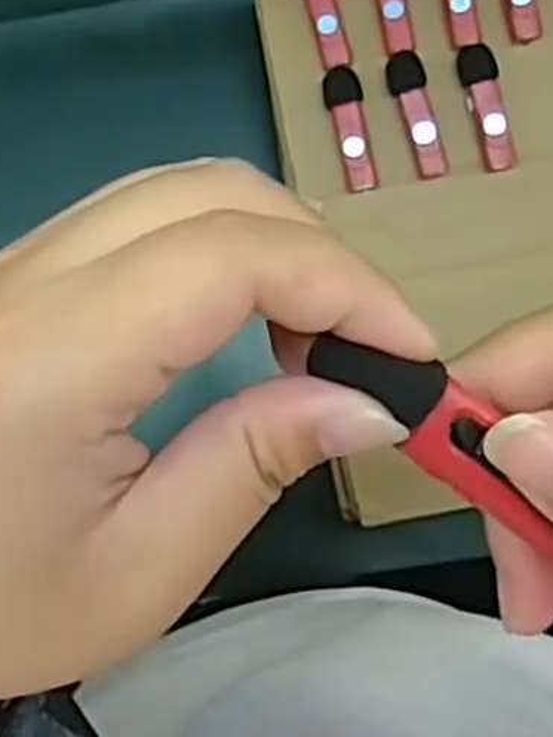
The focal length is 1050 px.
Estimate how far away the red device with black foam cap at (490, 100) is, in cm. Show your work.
Edges: (470, 45), (506, 170)
Actual size ≈ 6.7 cm
Size in pixels = √((506 - 470)² + (170 - 45)²) = 130 px
Distance from the camera = focal length · actual size / size in pixels = 1050 · 6.7 / 130 = 54.1 cm
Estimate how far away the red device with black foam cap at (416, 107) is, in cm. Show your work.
Edges: (398, 52), (439, 176)
Actual size ≈ 6.8 cm
Size in pixels = √((439 - 398)² + (176 - 52)²) = 131 px
Distance from the camera = focal length · actual size / size in pixels = 1050 · 6.8 / 131 = 54.5 cm
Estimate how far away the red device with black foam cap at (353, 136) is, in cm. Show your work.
Edges: (337, 65), (362, 192)
Actual size ≈ 6.7 cm
Size in pixels = √((362 - 337)² + (192 - 65)²) = 129 px
Distance from the camera = focal length · actual size / size in pixels = 1050 · 6.7 / 129 = 54.5 cm
